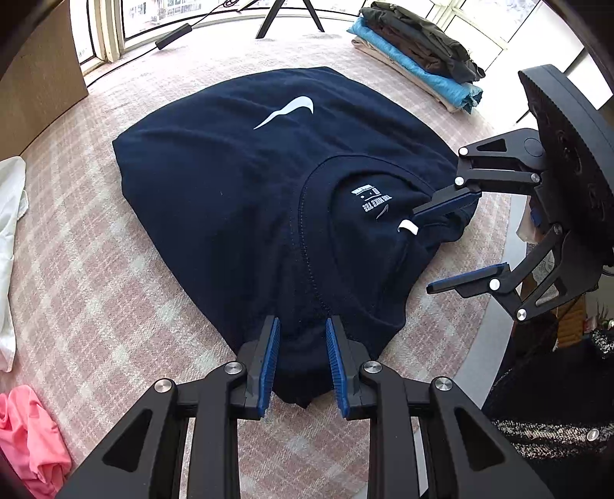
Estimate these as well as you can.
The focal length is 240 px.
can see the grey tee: No
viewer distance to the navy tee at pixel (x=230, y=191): 14.0 cm
